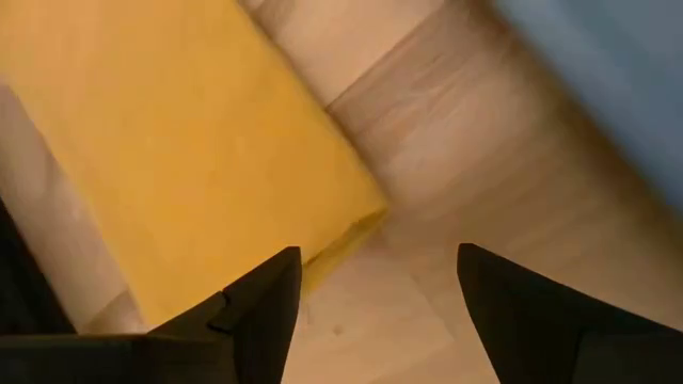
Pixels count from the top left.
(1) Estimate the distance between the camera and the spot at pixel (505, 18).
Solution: 10.4 cm.
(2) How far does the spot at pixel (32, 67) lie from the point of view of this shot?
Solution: 19.3 cm.
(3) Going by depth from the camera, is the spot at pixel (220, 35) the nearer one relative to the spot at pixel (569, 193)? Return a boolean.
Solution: False
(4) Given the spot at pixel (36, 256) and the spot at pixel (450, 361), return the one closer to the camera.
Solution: The spot at pixel (450, 361).
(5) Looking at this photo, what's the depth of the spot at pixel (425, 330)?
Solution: 12.8 cm.
